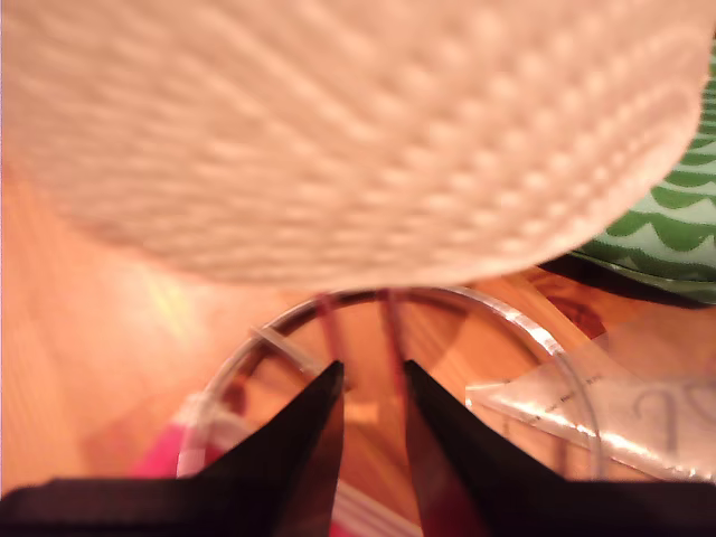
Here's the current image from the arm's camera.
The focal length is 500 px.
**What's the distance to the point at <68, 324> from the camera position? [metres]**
0.221m

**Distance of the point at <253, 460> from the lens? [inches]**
3.3in

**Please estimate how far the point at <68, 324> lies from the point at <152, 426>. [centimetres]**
6.6cm

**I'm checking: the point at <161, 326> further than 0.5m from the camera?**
No

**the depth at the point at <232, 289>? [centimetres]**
22.7cm

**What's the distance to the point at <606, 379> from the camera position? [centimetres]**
19.1cm

